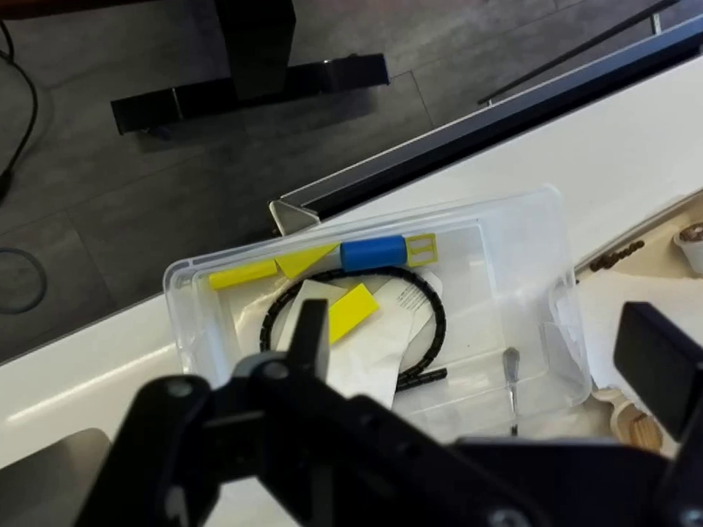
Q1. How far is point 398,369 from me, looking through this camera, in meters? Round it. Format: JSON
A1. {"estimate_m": 0.55}

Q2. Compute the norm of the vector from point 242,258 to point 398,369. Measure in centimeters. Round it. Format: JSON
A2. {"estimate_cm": 20}

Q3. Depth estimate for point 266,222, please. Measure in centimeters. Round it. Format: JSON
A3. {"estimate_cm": 140}

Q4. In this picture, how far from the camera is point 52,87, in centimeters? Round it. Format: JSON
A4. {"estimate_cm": 128}

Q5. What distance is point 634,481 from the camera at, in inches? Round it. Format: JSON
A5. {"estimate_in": 3}

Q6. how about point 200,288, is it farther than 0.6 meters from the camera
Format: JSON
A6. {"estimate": false}

